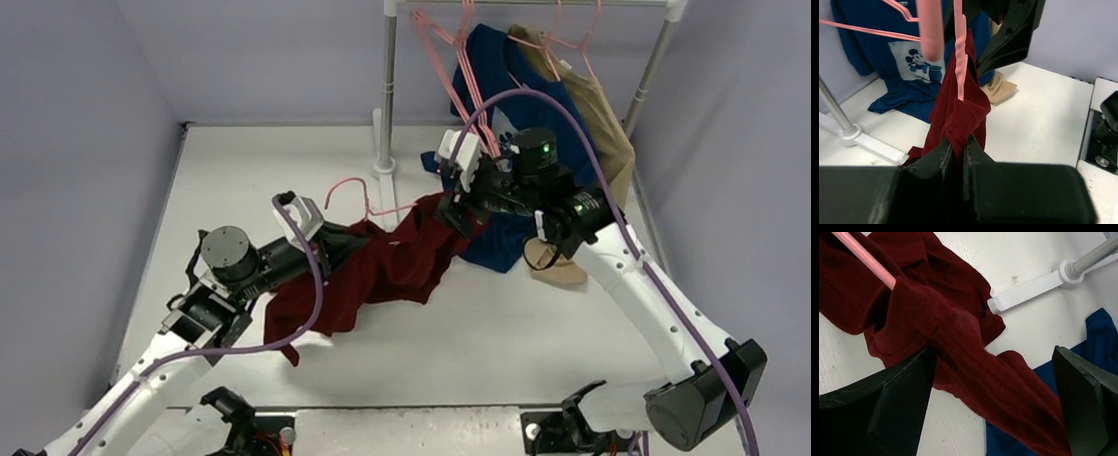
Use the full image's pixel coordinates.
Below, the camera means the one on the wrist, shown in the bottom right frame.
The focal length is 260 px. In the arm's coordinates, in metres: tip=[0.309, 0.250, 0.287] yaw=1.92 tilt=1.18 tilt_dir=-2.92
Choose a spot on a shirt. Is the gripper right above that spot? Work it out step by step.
Shirt: pixel (950, 330)
Spot straight below the gripper: (945, 379)
Offset right in the image ≈ -0.026 m
Offset up in the image ≈ 0.008 m
Image right, in the arm's axes = (cos(yaw), sin(yaw)) = (cos(1.92), sin(1.92)) = (-0.342, 0.940)
Image up, in the arm's axes = (-sin(yaw), cos(yaw)) = (-0.940, -0.342)
Move = offset right × image right + offset up × image up = -0.026 × (-0.342, 0.940) + 0.008 × (-0.940, -0.342) = (0.001, -0.027) m
Target = tip + move = (0.309, 0.250) + (0.001, -0.027) = (0.310, 0.223) m
Distance to move = √(0.001² + (-0.027)²) = 0.027 m
Lined up (within 0.02 m)? 0.027 ≥ 0.02, so no
